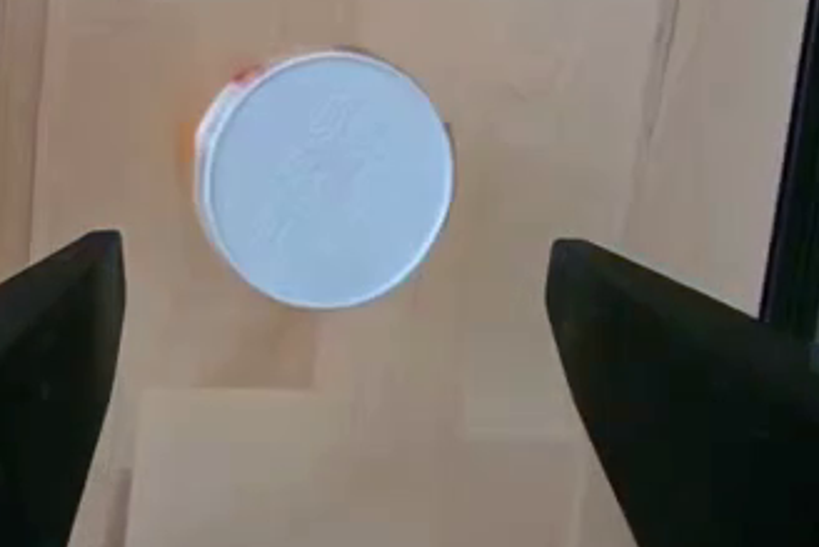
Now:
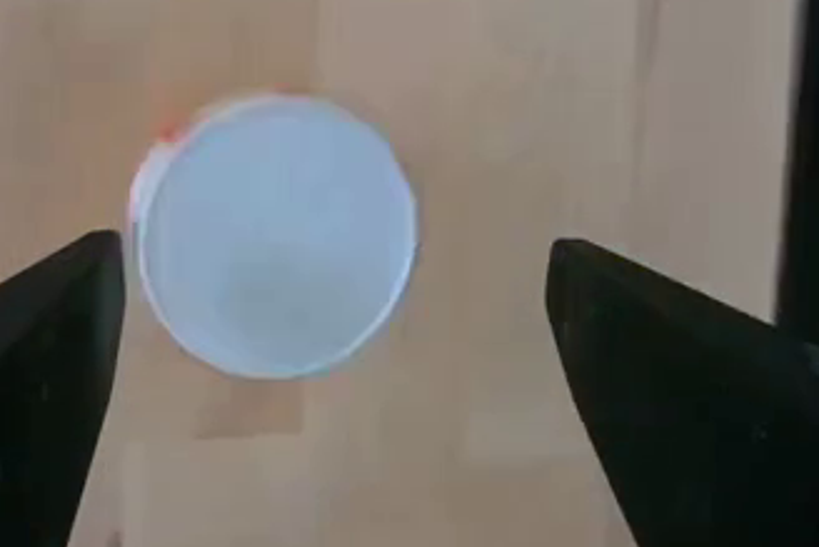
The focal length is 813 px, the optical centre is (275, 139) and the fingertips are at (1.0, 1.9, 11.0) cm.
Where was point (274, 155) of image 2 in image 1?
[334, 103]
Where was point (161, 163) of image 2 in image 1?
[232, 100]
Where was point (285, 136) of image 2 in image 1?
[345, 87]
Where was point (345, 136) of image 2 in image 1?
[399, 93]
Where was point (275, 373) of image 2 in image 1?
[317, 305]
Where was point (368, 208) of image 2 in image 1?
[411, 164]
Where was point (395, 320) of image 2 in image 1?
[413, 288]
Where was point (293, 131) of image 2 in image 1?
[352, 83]
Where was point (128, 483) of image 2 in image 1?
[144, 427]
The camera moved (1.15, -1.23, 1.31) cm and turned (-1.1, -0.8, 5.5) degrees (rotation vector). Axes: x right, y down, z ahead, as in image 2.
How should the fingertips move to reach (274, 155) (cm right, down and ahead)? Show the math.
Same point in image 1: (334, 103)
Lens distortion: small
Corrected for the turn = (334, 103) rotated by (1.1, 0.8, -5.5) degrees = (341, 81)
Shift in y = 81 - 155 = -74 px
Pixels from centre = 81 - 139 = -58 px
Depth = (focal length * move down - pixels from centre * move ahead) / shift = (813 * (-1.23) - (-58) * 1.31) / (-74) = (-999.99 - (-75.98)) / (-74) = -924.01 / (-74) = 12.5 cm
Right of the camera = (x - centre x) * depth / focal length = (274 - 275) * 12.5 / 813 = 0.0 cm
Down from the camera = (y - centre y) * depth / focal length = (155 - 139) * 12.5 / 813 = 0.2 cm
Offset = (right, down, depth) - fingertips = (0.0, 0.2, 12.5) - (1.0, 1.9, 11.0) = (-1.0, -1.7, 1.5) cm
Between the fingers? no
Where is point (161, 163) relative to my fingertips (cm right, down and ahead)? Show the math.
Same point in image 1: (232, 100)
Lens distortion: small
Corrected for the turn = (232, 100) rotated by (1.1, 0.8, -5.5) degrees = (239, 88)
Shift in x = 239 - 161 = 78 px
Pixels from centre = 239 - 275 = -36 px
Depth = (focal length * move right - pixels from centre * move ahead) / shift = (813 * 1.15 - (-36) * 1.31) / 78 = (934.95 - (-47.16)) / 78 = 982.11 / 78 = 12.6 cm
Right of the camera = (x - centre x) * depth / focal length = (161 - 275) * 12.6 / 813 = -1.8 cm
Down from the camera = (y - centre y) * depth / focal length = (163 - 139) * 12.6 / 813 = 0.4 cm
Offset = (right, down, depth) - fingertips = (-1.8, 0.4, 12.6) - (1.0, 1.9, 11.0) = (-2.8, -1.5, 1.6) cm
Between the fingers? no
